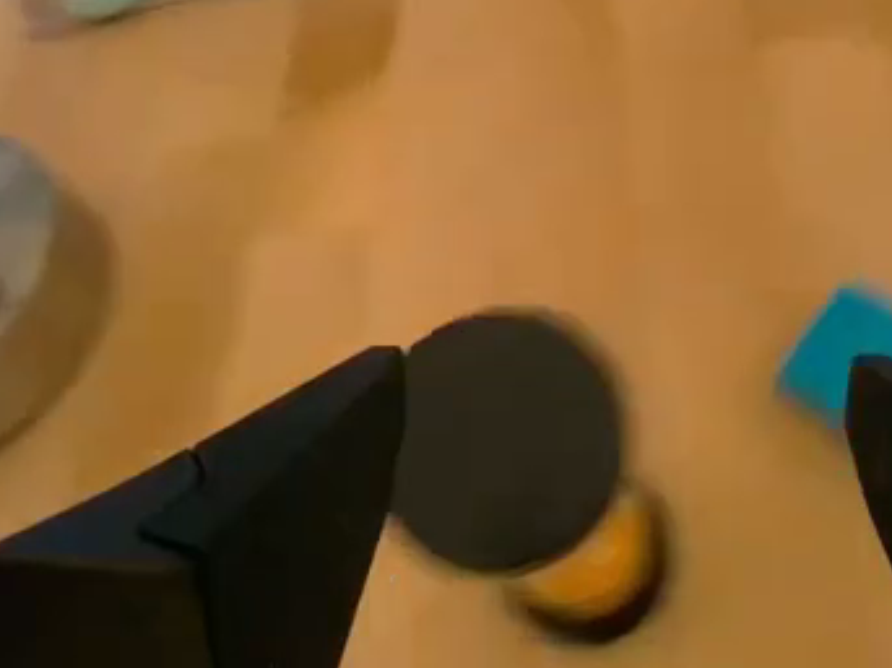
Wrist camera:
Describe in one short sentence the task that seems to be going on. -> A gripper with its fingers open seems to be reaching for an object on a wooden surface.
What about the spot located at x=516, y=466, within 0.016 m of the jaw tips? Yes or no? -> no
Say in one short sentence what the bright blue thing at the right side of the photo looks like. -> It looks like a small blue block, partly hidden by a gripper finger.
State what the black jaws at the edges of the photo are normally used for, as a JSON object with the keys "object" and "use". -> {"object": "gripper jaws", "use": "grasping and holding objects"}
